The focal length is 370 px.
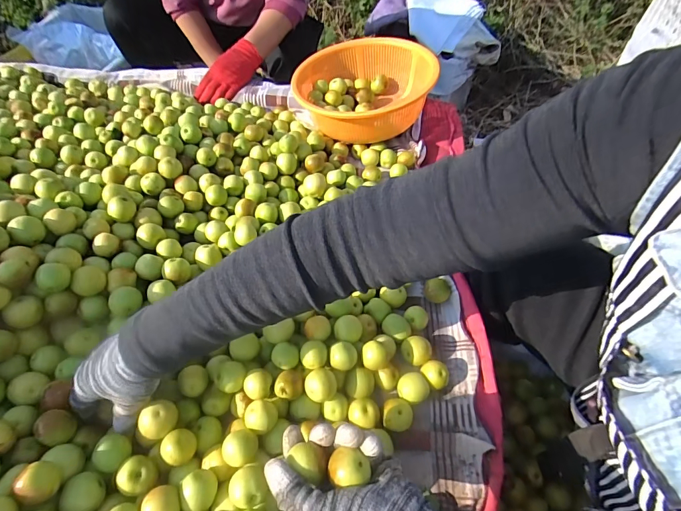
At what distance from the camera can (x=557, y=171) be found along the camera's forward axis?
214 millimetres

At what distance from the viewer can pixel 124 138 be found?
64.8 cm

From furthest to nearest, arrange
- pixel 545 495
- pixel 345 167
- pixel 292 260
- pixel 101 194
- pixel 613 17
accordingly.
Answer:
pixel 613 17, pixel 345 167, pixel 101 194, pixel 545 495, pixel 292 260

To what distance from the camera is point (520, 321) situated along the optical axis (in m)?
0.475

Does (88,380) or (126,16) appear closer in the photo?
(88,380)

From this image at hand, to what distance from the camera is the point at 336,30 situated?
1815mm

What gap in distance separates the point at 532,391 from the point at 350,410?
0.346 meters

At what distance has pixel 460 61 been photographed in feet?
4.510

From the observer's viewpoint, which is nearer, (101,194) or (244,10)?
(101,194)

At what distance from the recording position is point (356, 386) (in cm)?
41.2

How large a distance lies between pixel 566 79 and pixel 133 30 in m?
1.772

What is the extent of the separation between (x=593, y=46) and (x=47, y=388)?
2.302 metres

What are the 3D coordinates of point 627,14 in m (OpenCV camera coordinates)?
(1.306, -1.098, 1.703)

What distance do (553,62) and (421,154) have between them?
61.47 inches

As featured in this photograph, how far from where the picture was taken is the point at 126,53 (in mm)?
1081

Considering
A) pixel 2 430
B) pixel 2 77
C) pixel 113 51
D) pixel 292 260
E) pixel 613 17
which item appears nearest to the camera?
pixel 292 260

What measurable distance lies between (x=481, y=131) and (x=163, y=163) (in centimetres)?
127.6

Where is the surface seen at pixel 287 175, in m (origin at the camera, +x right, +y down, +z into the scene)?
(-0.090, -0.134, 0.629)

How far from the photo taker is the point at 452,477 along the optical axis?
383 millimetres

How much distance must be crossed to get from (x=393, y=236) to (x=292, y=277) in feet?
0.288

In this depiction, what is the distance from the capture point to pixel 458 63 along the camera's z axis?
1.370 meters

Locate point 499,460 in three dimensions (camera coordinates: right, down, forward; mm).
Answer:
(161, 207, 377)

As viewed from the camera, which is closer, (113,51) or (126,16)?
(126,16)
